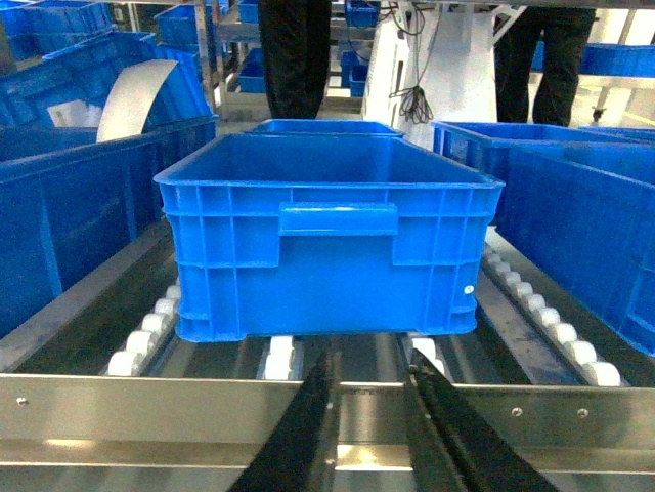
Give me the depth of point column 57, row 322. In mm, please. A rough figure will do. Just the number.
Answer:
410
Less than 1200 mm between the lens and point column 520, row 181?
Answer:
Yes
How much further from the lens than point column 139, row 237 is point column 389, row 96 (mm)? A rough figure will do. Just the number.
Answer:
906
In three-dimensional space, how far apart are point column 432, row 47 and point column 102, row 292 (mm)? A rough figure will do. Just the number.
Answer:
1416
camera to point column 102, row 292 distance pls
In mm, please. A rough figure will do. Just the number.
Answer:
475
Taking 760 mm as the threshold, is point column 432, row 47 beyond it from the camera?
Answer:
Yes
Less than 200 mm from the camera: is that where point column 52, row 388 is?
Answer:
No
Could you tell me how far apart point column 389, row 96 and point column 520, row 181 really are (mm)? A rough figure will do. Just the number.
Answer:
980
